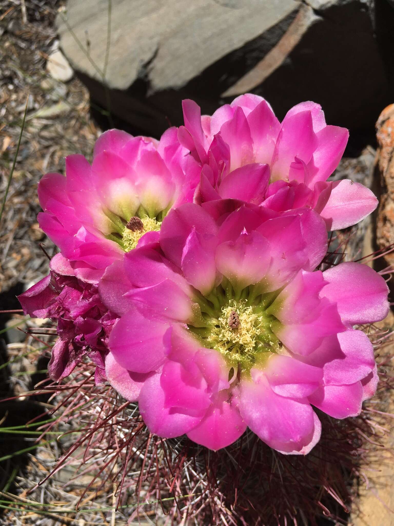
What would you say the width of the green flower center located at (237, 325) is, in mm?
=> 29 mm.
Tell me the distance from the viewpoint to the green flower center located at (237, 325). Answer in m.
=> 0.207 m.
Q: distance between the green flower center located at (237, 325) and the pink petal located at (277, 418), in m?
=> 0.036 m.
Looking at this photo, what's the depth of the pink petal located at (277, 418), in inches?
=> 7.1 in.
